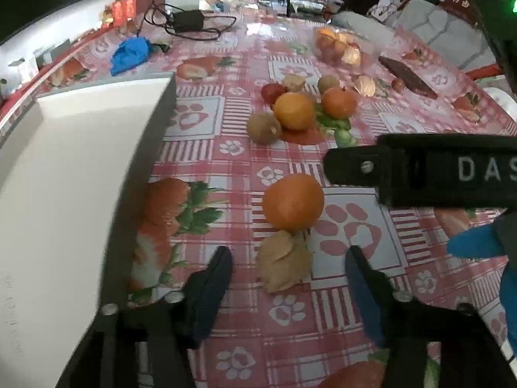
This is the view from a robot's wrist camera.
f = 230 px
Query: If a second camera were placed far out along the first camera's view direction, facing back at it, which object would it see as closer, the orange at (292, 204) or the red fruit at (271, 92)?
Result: the red fruit
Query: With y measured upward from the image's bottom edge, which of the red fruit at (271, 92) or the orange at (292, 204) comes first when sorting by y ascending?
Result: the orange
